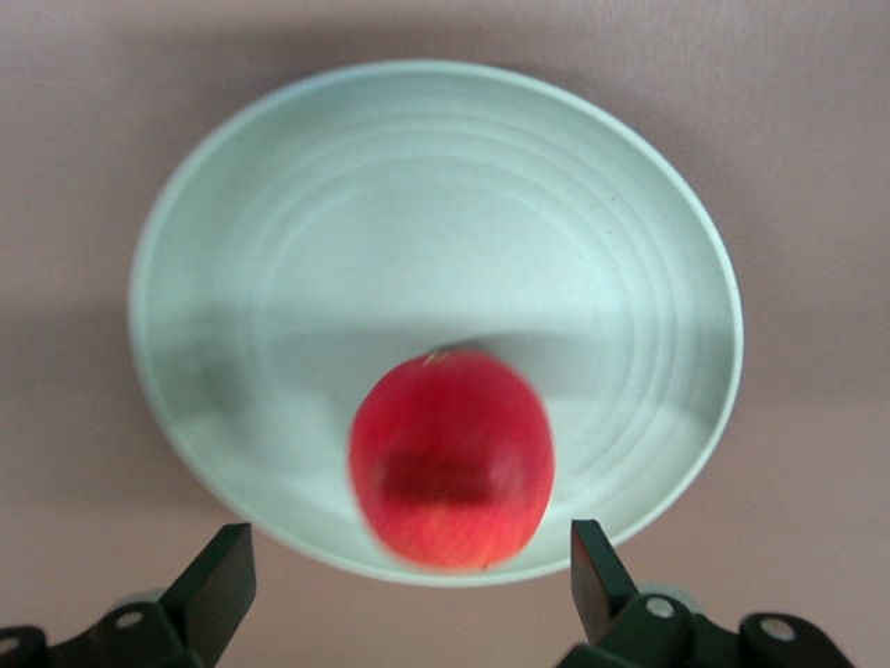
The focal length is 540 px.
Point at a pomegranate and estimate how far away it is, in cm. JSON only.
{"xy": [451, 459], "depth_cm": 17.1}
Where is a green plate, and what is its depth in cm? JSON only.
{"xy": [417, 210], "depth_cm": 18.6}
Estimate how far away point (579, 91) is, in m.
0.171
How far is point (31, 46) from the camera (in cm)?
17.6
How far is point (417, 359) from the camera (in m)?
0.207
